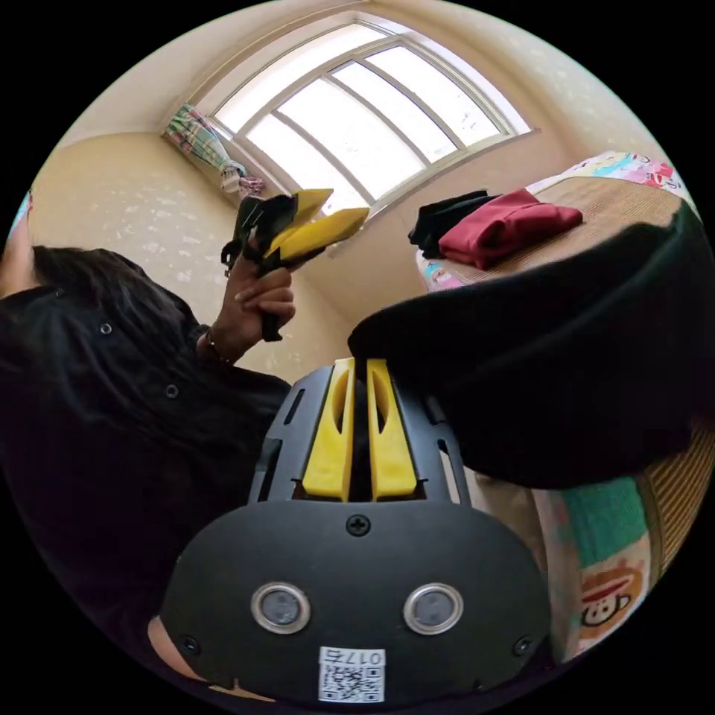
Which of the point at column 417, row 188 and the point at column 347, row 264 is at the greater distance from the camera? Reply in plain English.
The more distant is the point at column 347, row 264.
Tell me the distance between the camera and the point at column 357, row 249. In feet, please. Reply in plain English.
Close to 4.4 ft.
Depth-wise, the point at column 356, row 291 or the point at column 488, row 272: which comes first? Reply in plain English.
The point at column 488, row 272, by the look of it.
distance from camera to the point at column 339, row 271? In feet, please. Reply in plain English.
Maybe 4.9 ft.
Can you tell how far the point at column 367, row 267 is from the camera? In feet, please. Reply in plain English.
Around 4.7 ft.
